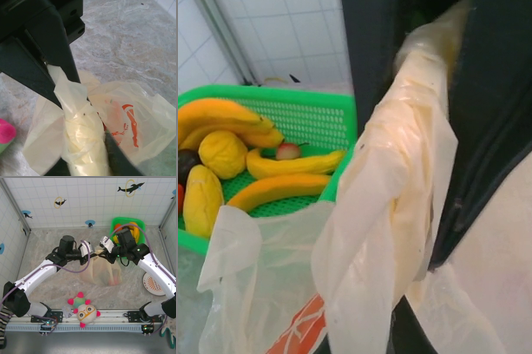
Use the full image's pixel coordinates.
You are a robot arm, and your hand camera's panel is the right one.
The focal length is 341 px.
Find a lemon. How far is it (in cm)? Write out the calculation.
Position in the image: (224, 153)
Opposite edges: (206, 136), (241, 172)
Span in the image = √((241 - 206)² + (172 - 136)²) = 50 px
Physical span ≈ 7.4 cm
Distance from the camera = focal length · physical span / span in the image = 341 · 7.4 / 50 = 50.5 cm
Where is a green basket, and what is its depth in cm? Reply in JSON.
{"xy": [315, 114], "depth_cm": 49.8}
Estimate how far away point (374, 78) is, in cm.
7.9
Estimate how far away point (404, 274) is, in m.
0.079
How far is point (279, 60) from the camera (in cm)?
76.7
